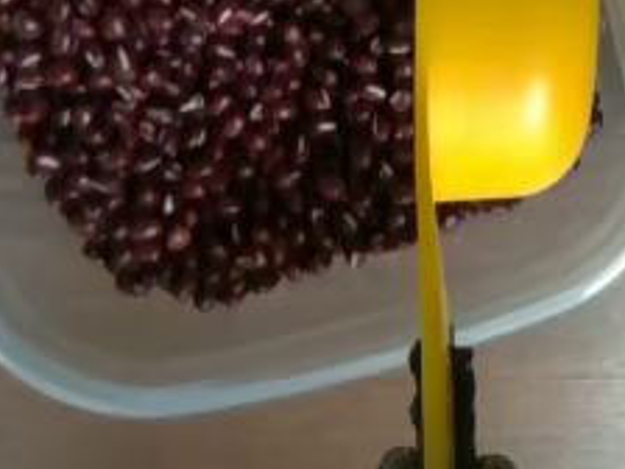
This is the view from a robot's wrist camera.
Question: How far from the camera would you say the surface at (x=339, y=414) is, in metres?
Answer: 0.303 metres.

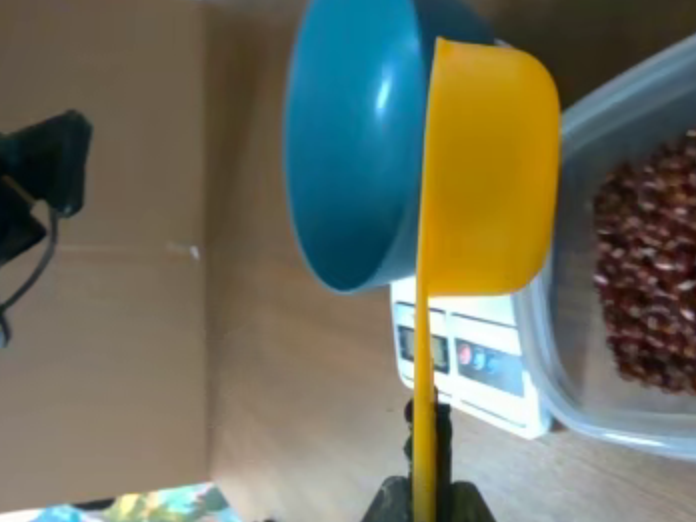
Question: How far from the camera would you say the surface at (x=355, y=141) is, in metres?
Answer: 0.416 metres.

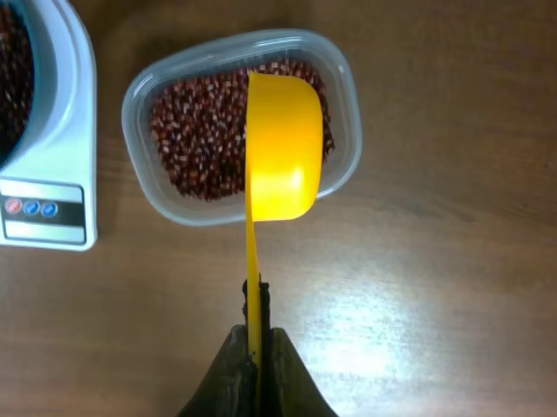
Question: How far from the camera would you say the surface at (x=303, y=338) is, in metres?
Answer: 0.391 metres.

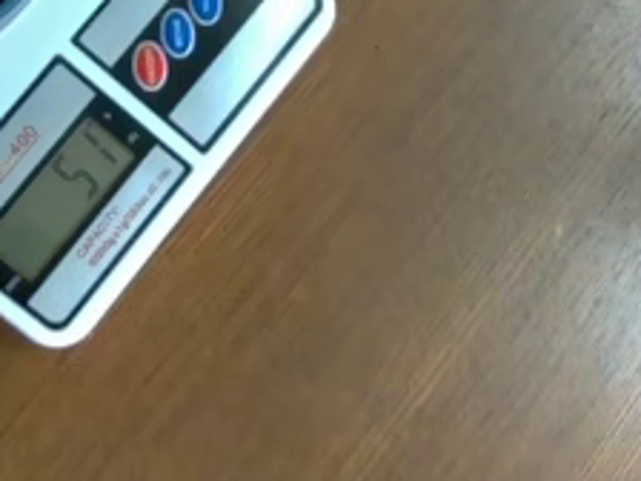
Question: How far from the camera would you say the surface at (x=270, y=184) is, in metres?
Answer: 0.319 metres.

